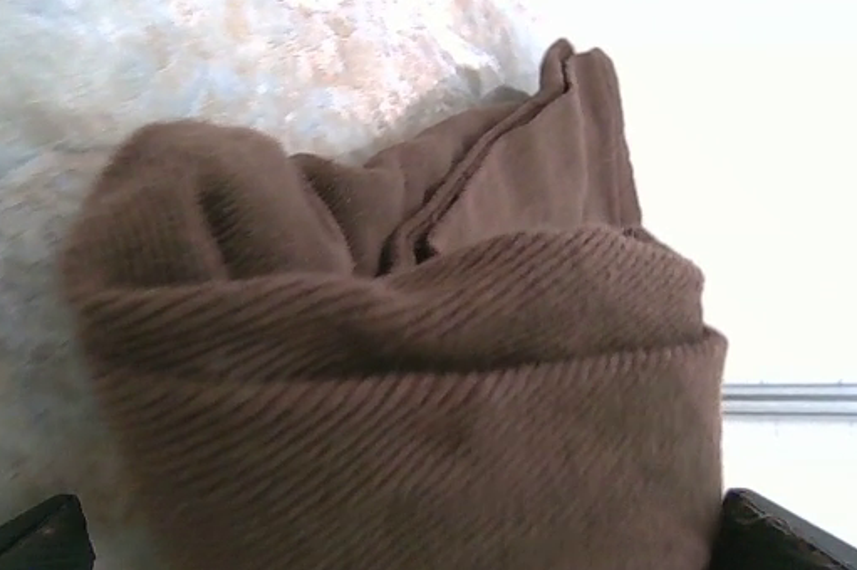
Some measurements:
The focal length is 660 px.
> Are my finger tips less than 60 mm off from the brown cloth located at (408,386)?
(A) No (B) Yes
B
